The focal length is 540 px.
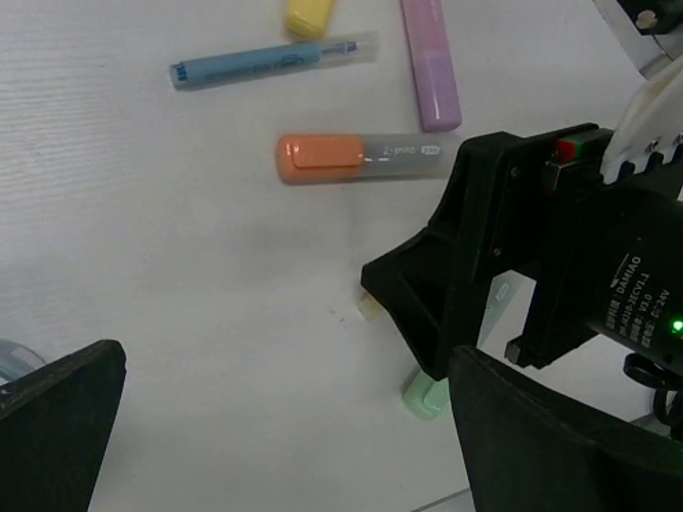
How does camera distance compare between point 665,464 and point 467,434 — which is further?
point 467,434

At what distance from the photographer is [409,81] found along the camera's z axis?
330mm

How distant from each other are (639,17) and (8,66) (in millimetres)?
248

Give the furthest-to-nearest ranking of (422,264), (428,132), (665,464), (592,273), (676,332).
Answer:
1. (428,132)
2. (422,264)
3. (592,273)
4. (676,332)
5. (665,464)

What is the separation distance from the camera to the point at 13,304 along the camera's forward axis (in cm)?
22.7

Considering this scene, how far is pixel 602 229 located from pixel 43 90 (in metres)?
0.240

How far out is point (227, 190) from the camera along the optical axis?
276mm

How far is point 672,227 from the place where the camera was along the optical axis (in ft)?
0.586

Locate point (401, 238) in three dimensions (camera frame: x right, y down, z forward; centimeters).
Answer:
(3.5, -1.0, 32.0)

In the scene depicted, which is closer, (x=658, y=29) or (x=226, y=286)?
(x=658, y=29)

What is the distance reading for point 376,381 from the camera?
306mm

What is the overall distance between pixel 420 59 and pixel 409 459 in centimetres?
23.3

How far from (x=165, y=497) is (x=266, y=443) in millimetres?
56

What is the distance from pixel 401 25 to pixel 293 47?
3.08 inches

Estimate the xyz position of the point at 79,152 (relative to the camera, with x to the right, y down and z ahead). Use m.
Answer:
(-0.122, -0.049, 0.245)

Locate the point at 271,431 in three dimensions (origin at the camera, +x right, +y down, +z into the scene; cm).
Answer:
(-3.7, 9.2, 27.6)

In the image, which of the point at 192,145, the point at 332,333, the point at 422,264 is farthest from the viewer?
the point at 332,333

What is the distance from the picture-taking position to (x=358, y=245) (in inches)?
12.09

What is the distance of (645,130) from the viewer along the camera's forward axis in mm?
179

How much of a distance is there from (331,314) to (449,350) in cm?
9.3

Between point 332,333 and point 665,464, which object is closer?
point 665,464

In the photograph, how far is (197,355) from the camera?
0.860 feet

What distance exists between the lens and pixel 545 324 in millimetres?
206
